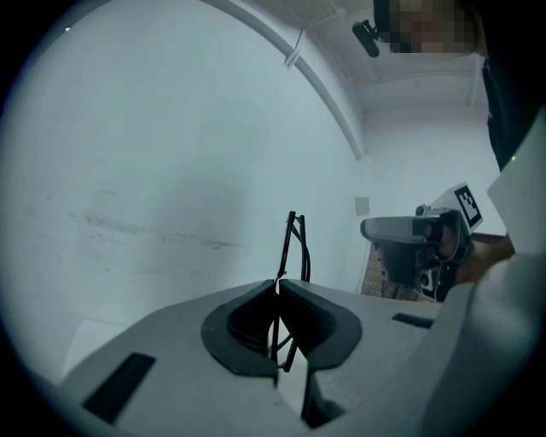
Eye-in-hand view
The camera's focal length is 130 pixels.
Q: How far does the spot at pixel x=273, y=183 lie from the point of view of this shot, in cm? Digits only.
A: 49.0
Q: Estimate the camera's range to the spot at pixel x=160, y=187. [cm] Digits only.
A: 25.3
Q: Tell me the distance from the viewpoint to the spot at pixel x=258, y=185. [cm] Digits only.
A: 44.6
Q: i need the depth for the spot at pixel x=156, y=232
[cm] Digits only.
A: 25.4
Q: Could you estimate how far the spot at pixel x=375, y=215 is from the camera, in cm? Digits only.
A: 119.0
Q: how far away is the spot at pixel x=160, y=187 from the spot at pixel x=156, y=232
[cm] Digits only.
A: 11.3
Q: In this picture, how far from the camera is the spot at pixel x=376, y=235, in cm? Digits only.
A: 12.2
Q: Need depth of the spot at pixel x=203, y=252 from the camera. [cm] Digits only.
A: 33.8
